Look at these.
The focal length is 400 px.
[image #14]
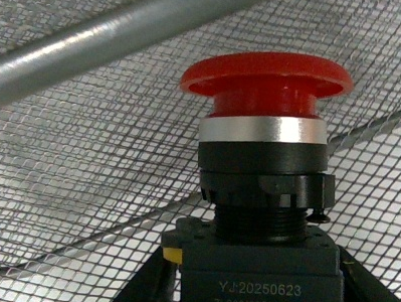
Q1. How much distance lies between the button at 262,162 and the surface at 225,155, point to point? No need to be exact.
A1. Roughly 8 mm.

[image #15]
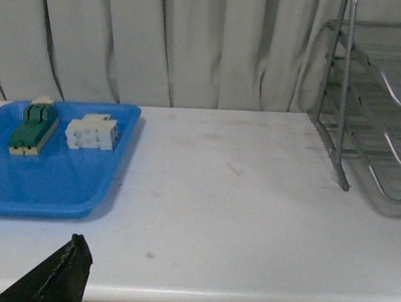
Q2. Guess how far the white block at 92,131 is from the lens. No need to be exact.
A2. I'd estimate 646 mm.

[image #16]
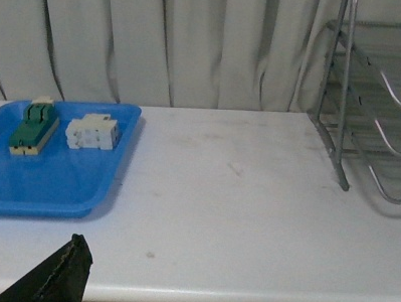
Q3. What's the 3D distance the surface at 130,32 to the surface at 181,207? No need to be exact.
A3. The distance is about 353 mm.

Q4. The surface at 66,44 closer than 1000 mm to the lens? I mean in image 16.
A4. Yes.

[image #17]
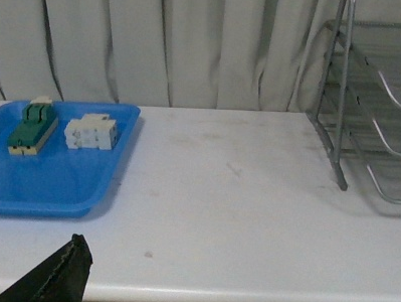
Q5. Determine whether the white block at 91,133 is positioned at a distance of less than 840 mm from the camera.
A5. Yes.

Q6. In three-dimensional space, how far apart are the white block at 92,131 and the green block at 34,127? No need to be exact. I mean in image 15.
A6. 98 mm or so.

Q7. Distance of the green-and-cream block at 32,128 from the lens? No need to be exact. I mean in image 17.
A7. Roughly 655 mm from the viewpoint.

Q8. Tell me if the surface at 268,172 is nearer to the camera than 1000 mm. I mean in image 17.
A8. Yes.

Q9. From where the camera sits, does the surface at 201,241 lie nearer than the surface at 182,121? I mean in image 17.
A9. Yes.

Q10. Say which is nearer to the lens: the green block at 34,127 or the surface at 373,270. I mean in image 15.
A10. Closer: the surface at 373,270

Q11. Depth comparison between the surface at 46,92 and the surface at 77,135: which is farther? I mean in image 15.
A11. the surface at 46,92

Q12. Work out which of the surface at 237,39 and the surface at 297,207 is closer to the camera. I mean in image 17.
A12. The surface at 297,207, it seems.

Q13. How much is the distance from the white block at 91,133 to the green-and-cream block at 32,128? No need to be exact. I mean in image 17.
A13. ~98 mm

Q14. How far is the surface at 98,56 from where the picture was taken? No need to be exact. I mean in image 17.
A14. Roughly 747 mm from the viewpoint.

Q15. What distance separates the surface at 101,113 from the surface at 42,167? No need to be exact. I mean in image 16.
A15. Approximately 174 mm.

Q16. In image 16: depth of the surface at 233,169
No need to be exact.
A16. Looks like 618 mm.

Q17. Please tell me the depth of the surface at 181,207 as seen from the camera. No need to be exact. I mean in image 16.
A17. Estimated at 538 mm.

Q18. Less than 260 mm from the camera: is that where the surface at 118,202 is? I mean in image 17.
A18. No.

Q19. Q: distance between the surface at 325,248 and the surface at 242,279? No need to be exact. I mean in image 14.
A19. Somewhere around 17 mm.

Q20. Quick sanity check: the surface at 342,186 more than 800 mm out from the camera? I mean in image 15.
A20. No.

